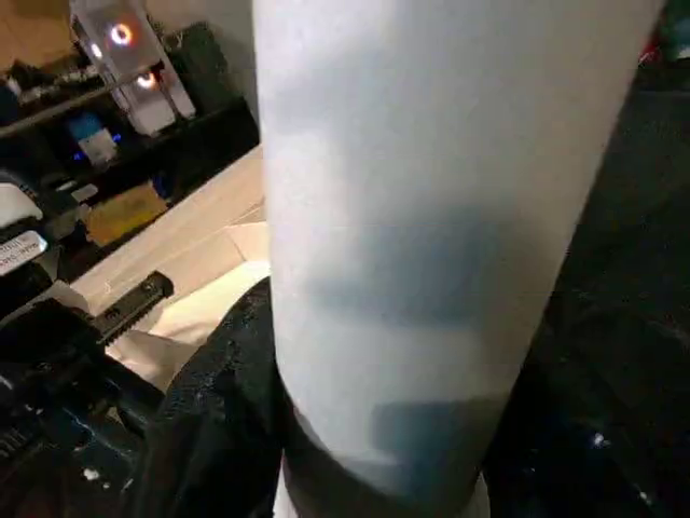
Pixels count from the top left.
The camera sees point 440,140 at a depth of 0.042 metres.
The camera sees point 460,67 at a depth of 0.039 metres.
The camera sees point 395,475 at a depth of 0.071 metres.
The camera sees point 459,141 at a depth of 0.042 metres.
